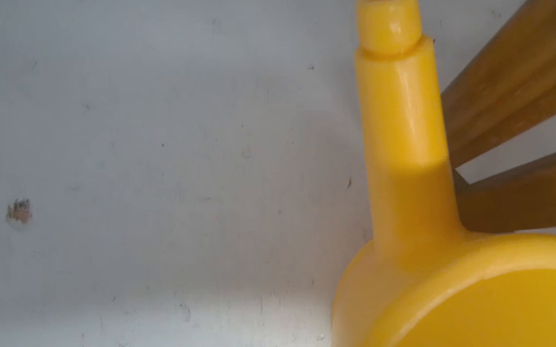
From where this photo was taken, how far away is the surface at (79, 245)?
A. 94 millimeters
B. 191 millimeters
B
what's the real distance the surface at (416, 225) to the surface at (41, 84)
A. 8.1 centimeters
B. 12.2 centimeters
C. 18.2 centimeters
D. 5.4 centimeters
C
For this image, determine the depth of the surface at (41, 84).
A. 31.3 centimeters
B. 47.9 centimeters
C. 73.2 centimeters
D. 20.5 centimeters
D
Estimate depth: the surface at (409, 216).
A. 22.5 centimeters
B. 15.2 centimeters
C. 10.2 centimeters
C
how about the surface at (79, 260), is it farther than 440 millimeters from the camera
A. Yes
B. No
B
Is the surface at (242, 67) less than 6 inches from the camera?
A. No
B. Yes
A
